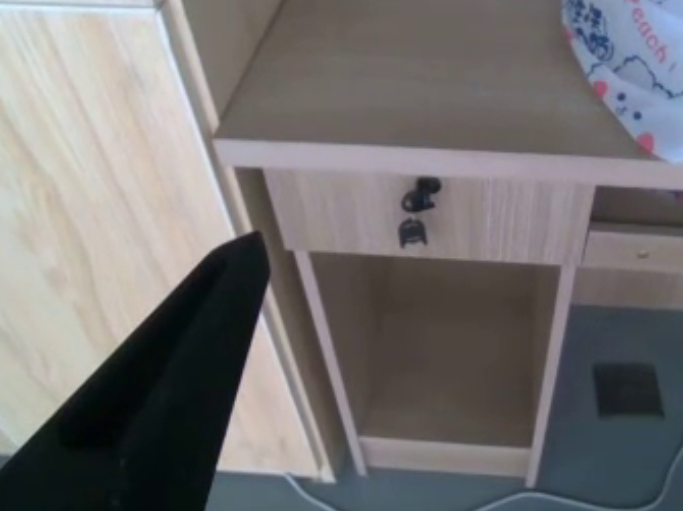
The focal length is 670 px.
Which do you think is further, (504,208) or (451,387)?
(451,387)

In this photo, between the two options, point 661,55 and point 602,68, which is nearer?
point 661,55

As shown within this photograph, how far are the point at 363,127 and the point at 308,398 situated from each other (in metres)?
0.424

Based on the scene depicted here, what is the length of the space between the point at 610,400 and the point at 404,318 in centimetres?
37.8

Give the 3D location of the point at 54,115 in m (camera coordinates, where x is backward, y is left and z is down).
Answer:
(-0.582, 0.221, -0.110)

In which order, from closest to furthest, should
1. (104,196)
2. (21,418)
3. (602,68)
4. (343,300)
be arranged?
1. (602,68)
2. (104,196)
3. (343,300)
4. (21,418)

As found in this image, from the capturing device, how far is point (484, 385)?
3.279 ft

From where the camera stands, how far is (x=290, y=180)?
0.597m

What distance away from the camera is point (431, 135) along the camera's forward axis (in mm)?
546

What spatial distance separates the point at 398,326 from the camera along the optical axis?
107.7 centimetres

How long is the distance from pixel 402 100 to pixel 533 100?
112 mm

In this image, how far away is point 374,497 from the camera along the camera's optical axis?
1.031 metres

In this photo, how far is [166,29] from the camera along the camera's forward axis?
50.8 centimetres

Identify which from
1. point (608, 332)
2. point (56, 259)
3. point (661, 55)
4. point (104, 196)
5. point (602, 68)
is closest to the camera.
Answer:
point (661, 55)

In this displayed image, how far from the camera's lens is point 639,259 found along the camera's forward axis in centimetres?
59.4

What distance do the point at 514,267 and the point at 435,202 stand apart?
578mm

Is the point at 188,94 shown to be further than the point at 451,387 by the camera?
No

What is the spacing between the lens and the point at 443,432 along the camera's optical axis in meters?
0.961

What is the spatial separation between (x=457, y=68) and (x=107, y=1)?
28.0 centimetres

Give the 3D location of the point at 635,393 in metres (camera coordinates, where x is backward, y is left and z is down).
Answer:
(-1.075, -0.498, 0.237)

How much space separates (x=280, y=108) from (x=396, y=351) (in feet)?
1.820

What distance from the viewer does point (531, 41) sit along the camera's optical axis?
0.620 meters

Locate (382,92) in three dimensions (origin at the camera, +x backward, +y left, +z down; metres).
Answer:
(-0.589, -0.037, -0.140)
